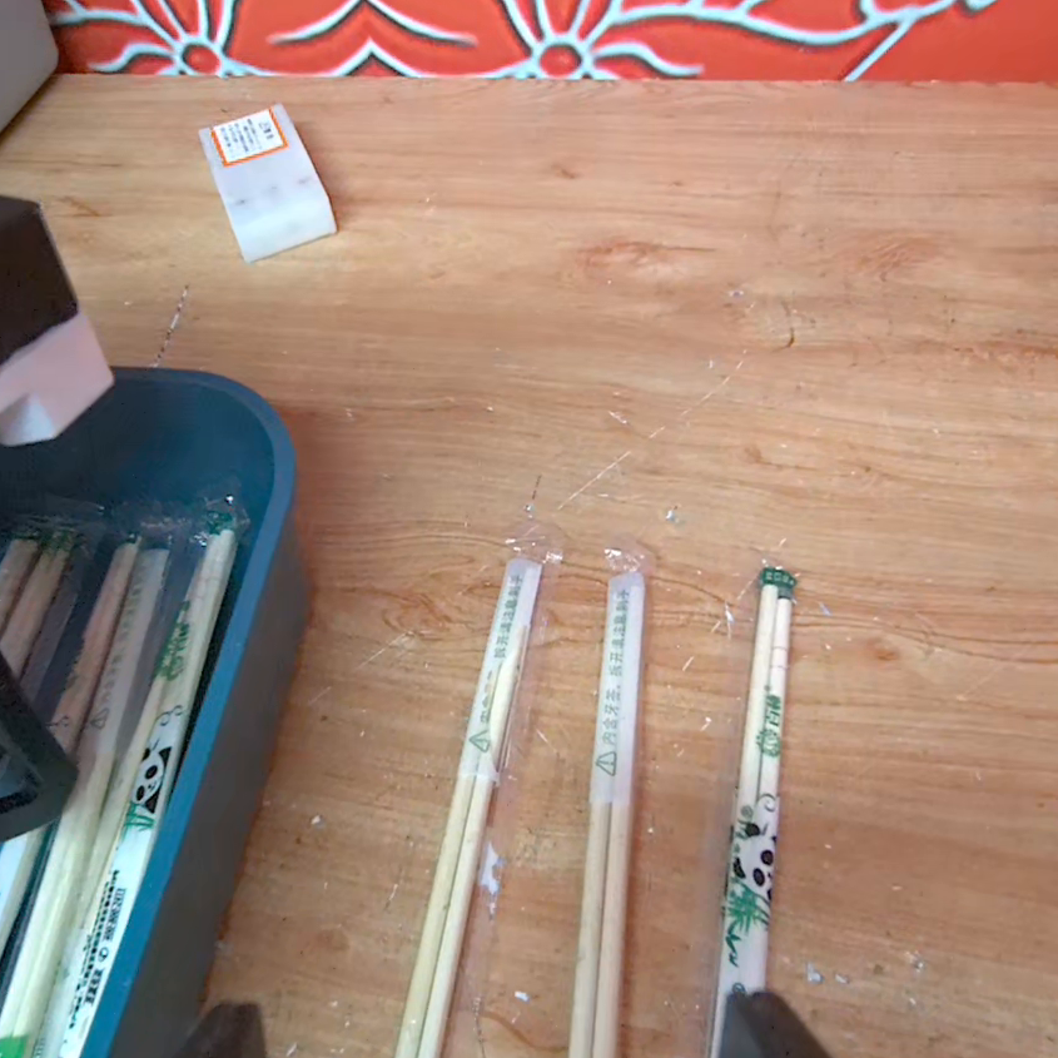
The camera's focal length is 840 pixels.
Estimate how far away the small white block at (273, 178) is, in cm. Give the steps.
Actual size ≈ 4.7 cm
Endpoints: (221, 198), (311, 164)
Apparent size = sqrt((311 - 221)^2 + (198 - 164)^2) = 96 px
Distance from the camera = focal length * actual size / apparent size = 840 * 4.7 / 96 = 41.1 cm
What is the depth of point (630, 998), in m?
0.216
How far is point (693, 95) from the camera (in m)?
0.460
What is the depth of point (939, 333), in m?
0.343
